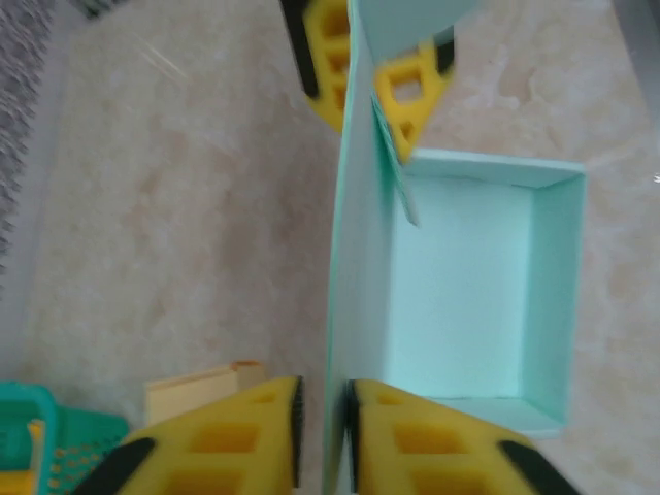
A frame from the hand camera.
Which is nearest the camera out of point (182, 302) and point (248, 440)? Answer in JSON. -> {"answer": "point (248, 440)"}
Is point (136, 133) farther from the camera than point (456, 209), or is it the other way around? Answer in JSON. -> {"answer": "point (136, 133)"}
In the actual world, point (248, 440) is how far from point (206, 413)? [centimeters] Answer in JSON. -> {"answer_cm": 0.9}
